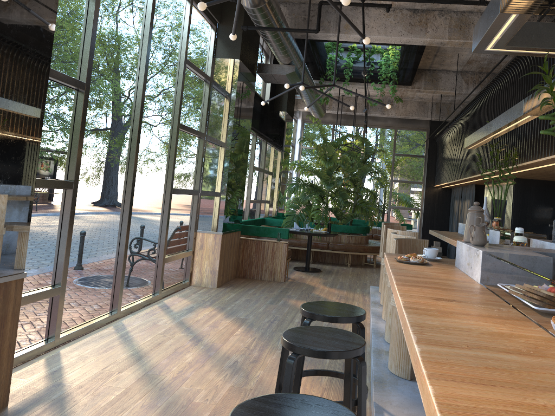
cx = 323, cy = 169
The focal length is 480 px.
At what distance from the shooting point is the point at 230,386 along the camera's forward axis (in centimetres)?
339

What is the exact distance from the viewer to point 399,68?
941 cm

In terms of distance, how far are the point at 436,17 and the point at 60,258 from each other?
20.0 feet

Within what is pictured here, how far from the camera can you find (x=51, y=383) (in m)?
3.19

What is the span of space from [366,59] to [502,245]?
331 inches

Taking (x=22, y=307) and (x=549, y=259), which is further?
(x=22, y=307)

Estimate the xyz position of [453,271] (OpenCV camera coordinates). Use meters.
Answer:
(0.70, 0.55, 2.58)

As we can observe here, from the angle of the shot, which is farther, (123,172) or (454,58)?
(454,58)

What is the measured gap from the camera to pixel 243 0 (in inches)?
217

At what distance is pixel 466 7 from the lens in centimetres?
727

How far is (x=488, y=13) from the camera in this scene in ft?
8.15

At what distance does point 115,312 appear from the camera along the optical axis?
4.79 m

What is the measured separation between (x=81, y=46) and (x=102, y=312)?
2.49 m

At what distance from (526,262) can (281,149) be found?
9228 millimetres

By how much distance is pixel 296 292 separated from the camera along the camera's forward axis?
6914 millimetres

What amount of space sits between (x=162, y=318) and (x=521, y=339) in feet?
14.5

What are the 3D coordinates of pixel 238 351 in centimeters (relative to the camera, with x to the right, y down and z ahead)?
(-73, 157, 415)

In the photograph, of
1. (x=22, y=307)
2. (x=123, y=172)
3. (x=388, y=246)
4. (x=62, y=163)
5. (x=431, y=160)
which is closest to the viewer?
(x=22, y=307)

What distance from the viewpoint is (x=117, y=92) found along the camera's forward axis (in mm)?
4568

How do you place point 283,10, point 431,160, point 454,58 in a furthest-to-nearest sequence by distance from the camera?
1. point 431,160
2. point 454,58
3. point 283,10

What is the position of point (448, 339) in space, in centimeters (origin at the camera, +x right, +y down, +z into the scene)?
(31, 43, 120)

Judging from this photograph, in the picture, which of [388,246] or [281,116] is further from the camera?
[281,116]

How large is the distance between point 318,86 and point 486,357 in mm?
5078
